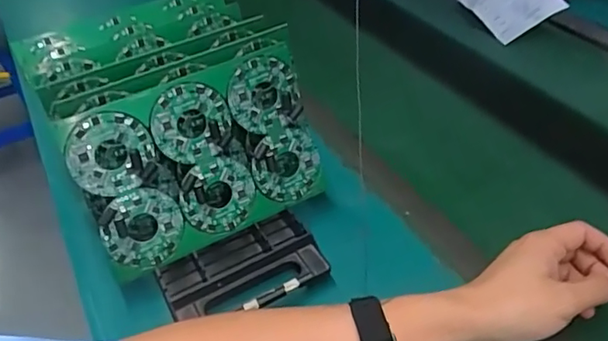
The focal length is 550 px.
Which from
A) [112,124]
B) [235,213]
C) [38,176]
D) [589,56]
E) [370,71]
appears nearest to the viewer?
[112,124]

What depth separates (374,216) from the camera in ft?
1.80

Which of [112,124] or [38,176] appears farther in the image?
[38,176]

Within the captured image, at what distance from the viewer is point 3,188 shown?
1.74m

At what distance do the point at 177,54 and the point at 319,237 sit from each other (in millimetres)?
210

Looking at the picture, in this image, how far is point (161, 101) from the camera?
18.06 inches

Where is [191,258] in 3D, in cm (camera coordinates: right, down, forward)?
(-10.5, 8.2, 51.6)

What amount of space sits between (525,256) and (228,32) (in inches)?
12.55

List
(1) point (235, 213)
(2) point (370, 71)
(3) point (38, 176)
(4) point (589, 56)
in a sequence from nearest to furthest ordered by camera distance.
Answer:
(1) point (235, 213) < (2) point (370, 71) < (4) point (589, 56) < (3) point (38, 176)

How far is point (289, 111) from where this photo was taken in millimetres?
512

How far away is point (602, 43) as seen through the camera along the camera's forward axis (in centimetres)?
78.5

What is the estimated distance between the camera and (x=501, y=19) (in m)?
0.83

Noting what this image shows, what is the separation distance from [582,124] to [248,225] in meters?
0.37

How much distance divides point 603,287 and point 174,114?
0.36m

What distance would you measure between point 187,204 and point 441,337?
0.24 metres

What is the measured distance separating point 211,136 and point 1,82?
5.347 ft

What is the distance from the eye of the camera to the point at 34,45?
0.55m

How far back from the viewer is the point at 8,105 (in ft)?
5.99

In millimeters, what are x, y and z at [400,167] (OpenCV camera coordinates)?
(106, -4, 609)

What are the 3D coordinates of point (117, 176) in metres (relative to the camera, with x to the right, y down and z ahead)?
(-0.154, 0.005, 0.456)

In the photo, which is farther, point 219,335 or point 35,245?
point 35,245

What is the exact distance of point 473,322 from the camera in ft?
1.28

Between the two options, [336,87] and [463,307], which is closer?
[463,307]
